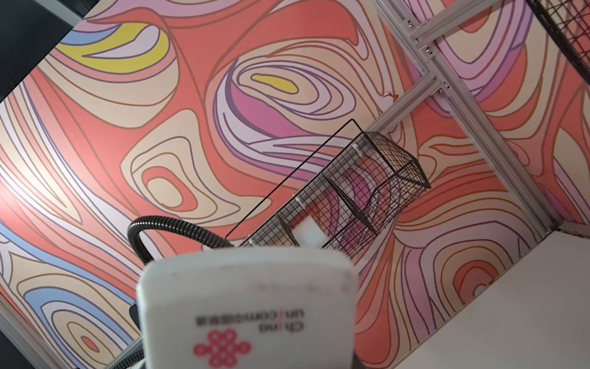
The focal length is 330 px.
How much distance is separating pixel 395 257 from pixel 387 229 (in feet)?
0.199

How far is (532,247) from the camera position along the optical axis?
0.788m

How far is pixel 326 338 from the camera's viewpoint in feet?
0.240

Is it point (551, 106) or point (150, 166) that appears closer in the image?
point (551, 106)

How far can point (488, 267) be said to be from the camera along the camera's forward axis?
2.551 ft

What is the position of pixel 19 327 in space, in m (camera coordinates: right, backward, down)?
(-0.595, -0.630, 0.288)

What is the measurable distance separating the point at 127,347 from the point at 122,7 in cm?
68.8

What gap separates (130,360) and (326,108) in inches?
21.66

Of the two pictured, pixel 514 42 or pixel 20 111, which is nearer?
pixel 514 42

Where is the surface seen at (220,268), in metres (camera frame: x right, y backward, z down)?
(-0.016, -0.067, 0.017)

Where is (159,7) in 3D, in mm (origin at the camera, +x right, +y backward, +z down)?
(-285, -646, -345)

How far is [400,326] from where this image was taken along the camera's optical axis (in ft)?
2.512

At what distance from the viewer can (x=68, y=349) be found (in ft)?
2.206

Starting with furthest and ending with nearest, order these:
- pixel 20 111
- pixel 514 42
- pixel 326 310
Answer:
pixel 20 111 → pixel 514 42 → pixel 326 310

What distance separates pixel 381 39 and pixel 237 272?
0.736m

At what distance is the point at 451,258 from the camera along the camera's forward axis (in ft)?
2.521

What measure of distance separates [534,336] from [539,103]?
0.357m

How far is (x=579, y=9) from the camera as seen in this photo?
0.454 m

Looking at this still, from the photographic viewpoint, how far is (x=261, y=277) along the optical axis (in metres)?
0.068

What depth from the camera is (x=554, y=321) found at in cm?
57.7

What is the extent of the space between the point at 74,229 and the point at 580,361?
0.897 metres

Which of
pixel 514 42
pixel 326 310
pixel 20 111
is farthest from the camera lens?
pixel 20 111
